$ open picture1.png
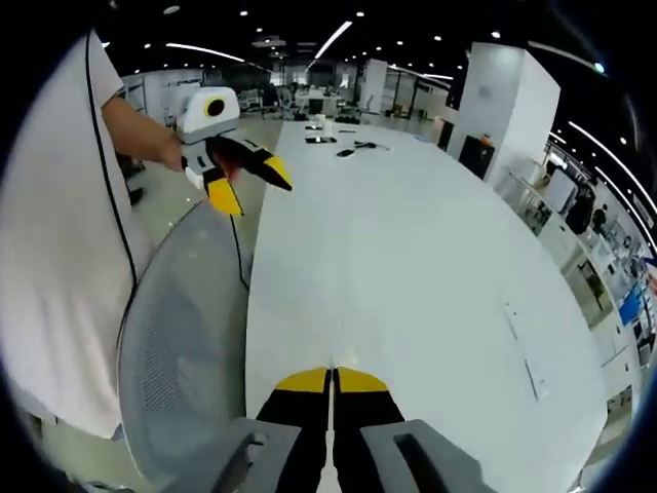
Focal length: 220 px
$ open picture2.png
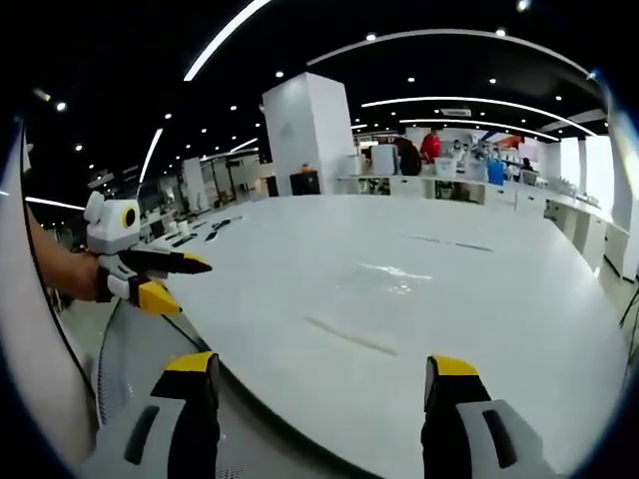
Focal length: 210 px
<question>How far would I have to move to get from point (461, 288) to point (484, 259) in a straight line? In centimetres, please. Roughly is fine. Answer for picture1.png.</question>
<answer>18 centimetres</answer>
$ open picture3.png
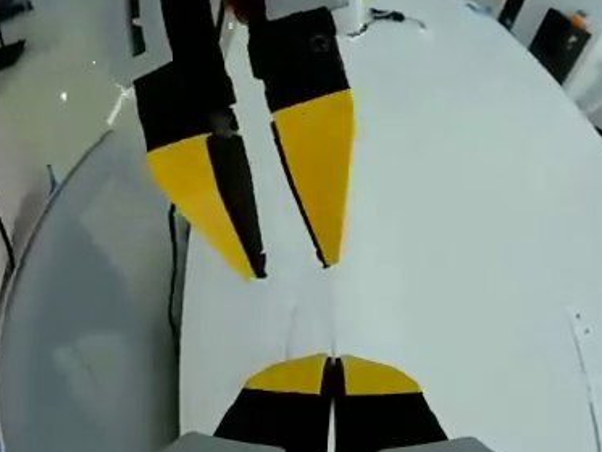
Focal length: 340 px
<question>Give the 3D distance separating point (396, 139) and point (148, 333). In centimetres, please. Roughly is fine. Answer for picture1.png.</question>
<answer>161 centimetres</answer>
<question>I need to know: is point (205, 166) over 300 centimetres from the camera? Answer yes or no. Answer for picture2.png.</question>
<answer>yes</answer>
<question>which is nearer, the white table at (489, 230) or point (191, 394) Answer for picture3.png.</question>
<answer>point (191, 394)</answer>
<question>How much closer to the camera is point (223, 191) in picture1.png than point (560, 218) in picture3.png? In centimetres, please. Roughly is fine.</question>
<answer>34 centimetres</answer>
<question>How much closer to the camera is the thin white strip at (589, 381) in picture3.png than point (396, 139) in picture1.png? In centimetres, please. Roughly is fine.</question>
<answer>93 centimetres</answer>
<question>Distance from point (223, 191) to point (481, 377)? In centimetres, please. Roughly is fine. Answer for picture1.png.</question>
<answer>50 centimetres</answer>
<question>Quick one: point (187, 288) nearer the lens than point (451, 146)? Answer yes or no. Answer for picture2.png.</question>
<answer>yes</answer>
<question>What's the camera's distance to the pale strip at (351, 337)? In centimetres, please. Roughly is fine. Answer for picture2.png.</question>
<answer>30 centimetres</answer>
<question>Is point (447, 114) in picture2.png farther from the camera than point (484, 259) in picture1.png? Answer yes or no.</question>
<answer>yes</answer>
